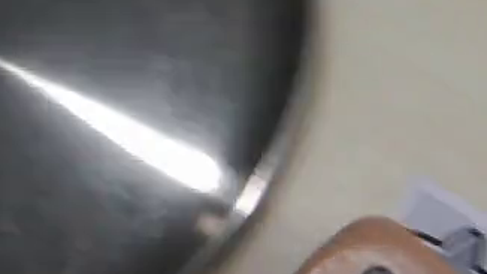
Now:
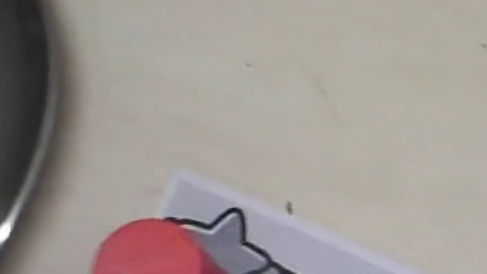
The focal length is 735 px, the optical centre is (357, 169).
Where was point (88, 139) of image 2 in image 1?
[324, 120]
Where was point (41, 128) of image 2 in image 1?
[283, 104]
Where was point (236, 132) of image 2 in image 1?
[484, 142]
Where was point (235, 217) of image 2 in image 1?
[472, 239]
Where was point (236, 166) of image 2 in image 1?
[479, 182]
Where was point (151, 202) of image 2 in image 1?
[384, 204]
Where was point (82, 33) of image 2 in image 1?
out of view
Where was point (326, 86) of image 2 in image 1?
out of view
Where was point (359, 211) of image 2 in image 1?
out of view
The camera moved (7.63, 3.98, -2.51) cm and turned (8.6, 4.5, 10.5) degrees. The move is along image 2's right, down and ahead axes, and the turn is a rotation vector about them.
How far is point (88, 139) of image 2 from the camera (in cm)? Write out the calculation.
In image 1: (324, 120)
Lens distortion: small
Without the rotation = (324, 120) rotated by (-8.6, -4.5, -10.5) degrees = (268, 242)
Shift in x = 268 - 88 = 180 px
Pixels from centre = 268 - 357 = -89 px
Depth = (focal length * move right - pixels from centre * move ahead) / shift = (735 * 7.63 - (-89) * (-2.51)) / 180 = (5608.05 - 223.39) / 180 = 5384.66 / 180 = 29.9 cm
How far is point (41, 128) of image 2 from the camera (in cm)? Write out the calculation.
In image 1: (283, 104)
Lens distortion: small
Without the rotation = (283, 104) rotated by (-8.6, -4.5, -10.5) degrees = (224, 234)
Shift in x = 224 - 41 = 183 px
Pixels from centre = 224 - 357 = -133 px
Depth = (focal length * move right - pixels from centre * move ahead) / shift = (735 * 7.63 - (-133) * (-2.51)) / 183 = (5608.05 - 333.83) / 183 = 5274.22 / 183 = 28.8 cm
